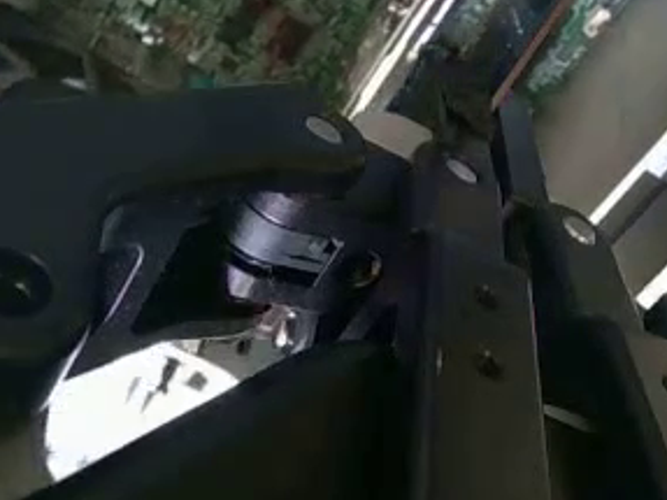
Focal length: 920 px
- point [375, 63] distance from lens: 333 mm
- 3D dist point [375, 63] to point [142, 194]: 256 mm
- farther from viewpoint point [87, 38] vs point [500, 370]: point [87, 38]
- depth of point [117, 112]: 95 mm
- point [521, 466] depth value: 73 mm
- point [635, 187] camera depth: 258 mm
- point [142, 194] z-depth: 88 mm
